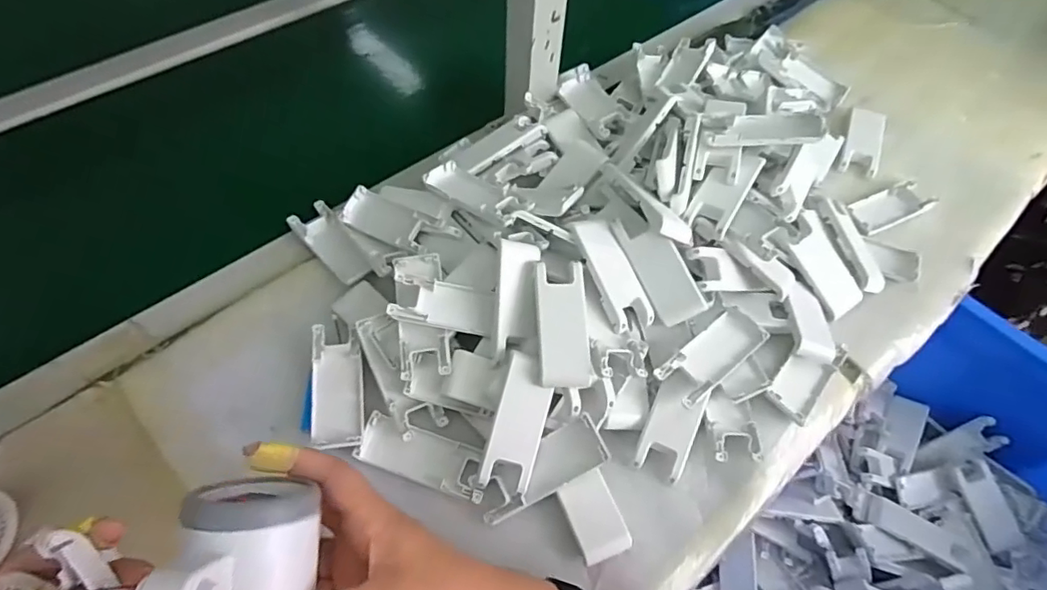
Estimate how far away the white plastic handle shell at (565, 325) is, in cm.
43.7
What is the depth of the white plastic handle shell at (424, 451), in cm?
44.0
